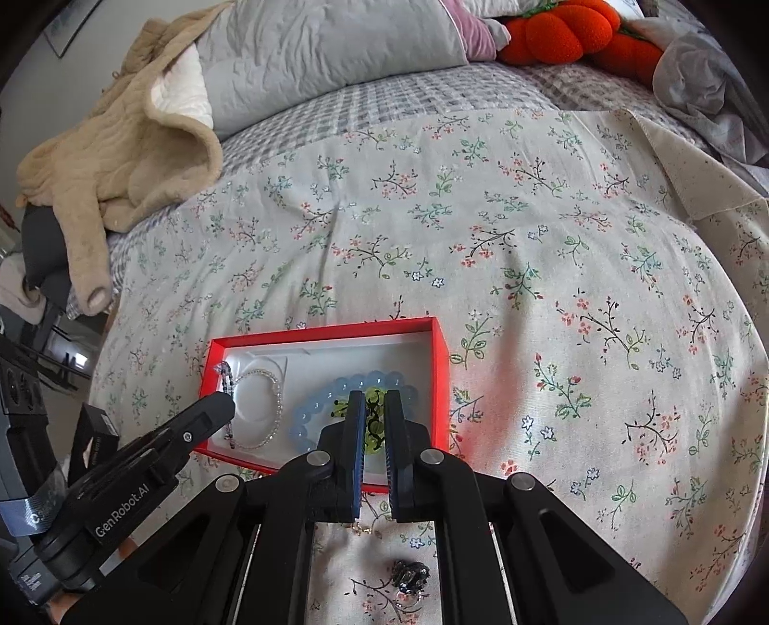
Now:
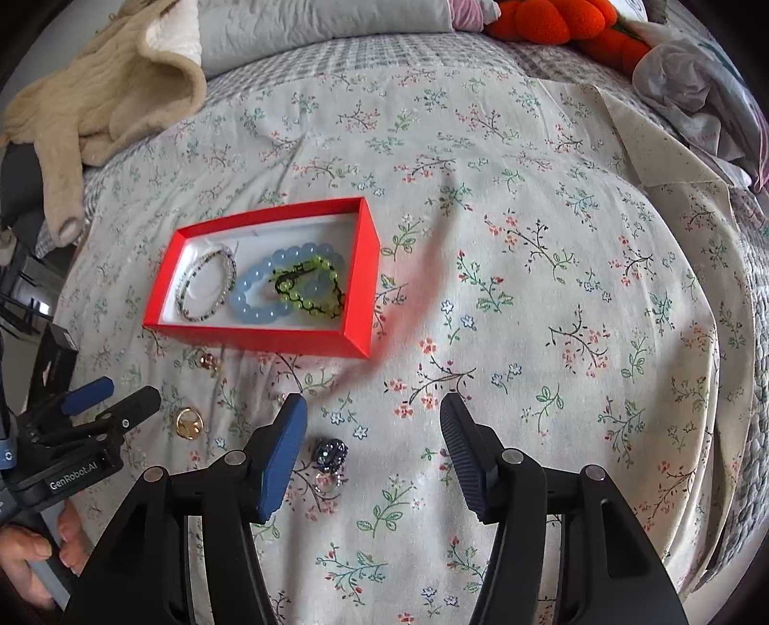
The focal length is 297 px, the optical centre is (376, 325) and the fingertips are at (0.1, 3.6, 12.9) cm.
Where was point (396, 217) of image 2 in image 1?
[462, 314]
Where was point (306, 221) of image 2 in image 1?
[368, 342]
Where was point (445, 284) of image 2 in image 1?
[524, 396]
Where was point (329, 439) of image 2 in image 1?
[409, 562]
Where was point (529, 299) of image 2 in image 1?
[606, 395]
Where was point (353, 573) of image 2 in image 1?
out of view
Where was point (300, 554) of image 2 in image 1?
out of view
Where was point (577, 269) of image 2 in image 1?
[649, 348]
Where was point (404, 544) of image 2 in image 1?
out of view
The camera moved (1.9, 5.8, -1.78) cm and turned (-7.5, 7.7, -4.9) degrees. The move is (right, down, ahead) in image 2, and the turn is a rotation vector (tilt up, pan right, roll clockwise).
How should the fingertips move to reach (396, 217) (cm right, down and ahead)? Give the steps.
In image 1: (462, 314)
Lens distortion: too large to triangulate
Depth by eye ≈ 23.7 cm
Right of the camera ≈ 1.7 cm
Down from the camera ≈ -9.1 cm
From the fingertips = (right, down, depth) − fingertips = (1.7, -9.1, 23.7) − (0.1, 3.6, 12.9) = (1.6, -12.7, 10.8) cm
Would closing now pinch that exact spot? no
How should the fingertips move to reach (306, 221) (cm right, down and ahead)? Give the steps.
In image 1: (368, 342)
Lens distortion: too large to triangulate
Depth by eye ≈ 19.5 cm
Right of the camera ≈ -4.9 cm
Down from the camera ≈ -7.3 cm
From the fingertips = (right, down, depth) − fingertips = (-4.9, -7.3, 19.5) − (0.1, 3.6, 12.9) = (-5.0, -10.9, 6.6) cm
Would closing now pinch that exact spot? no
